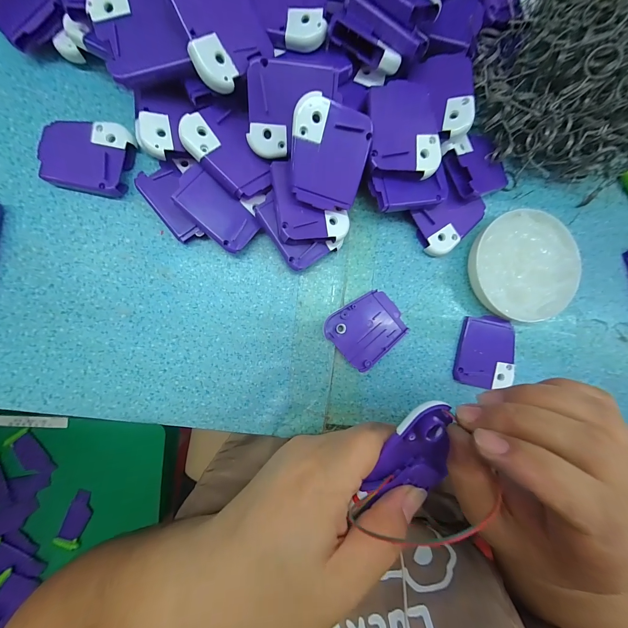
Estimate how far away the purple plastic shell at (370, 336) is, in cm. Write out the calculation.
Edges: (339, 352), (393, 302)
Physical size ~ 6.1 cm
Size in the image = sqrt((393 - 339)**2 + (352 - 302)**2) = 74 px
Focal length ~ 270 px
Depth = focal length * physical size / size in the image = 270 * 6.1 / 74 = 22.3 cm
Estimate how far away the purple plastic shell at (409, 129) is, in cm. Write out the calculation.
Edges: (404, 80), (404, 171)
Physical size ~ 6.5 cm
Size in the image = 171 - 80 = 91 px
Depth = focal length * physical size / size in the image = 270 * 6.5 / 91 = 19.3 cm
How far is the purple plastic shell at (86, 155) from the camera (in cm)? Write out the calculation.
Edges: (37, 155), (134, 154)
Physical size ~ 7.4 cm
Size in the image = sqrt((134 - 37)**2 + (155 - 154)**2) = 97 px
Depth = focal length * physical size / size in the image = 270 * 7.4 / 97 = 20.6 cm
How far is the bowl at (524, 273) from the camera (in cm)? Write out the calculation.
Edges: (467, 266), (581, 266)
Physical size ~ 9.7 cm
Size in the image = 581 - 467 = 114 px
Depth = focal length * physical size / size in the image = 270 * 9.7 / 114 = 23.0 cm
